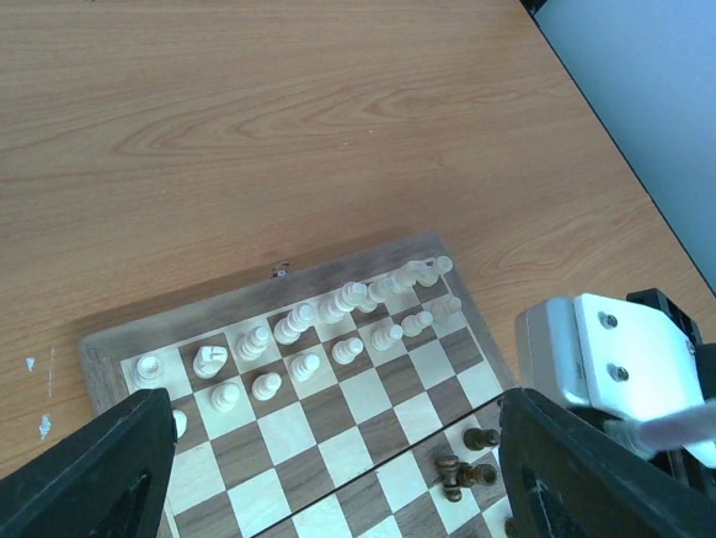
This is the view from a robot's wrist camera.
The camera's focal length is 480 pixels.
Sideways adjustment for the board @ (x=260, y=463)?
Answer:
Left by 0.046 meters.
What's the along-axis gap between the gripper tips and the board @ (x=260, y=463)?
Answer:
Roughly 0.136 meters.
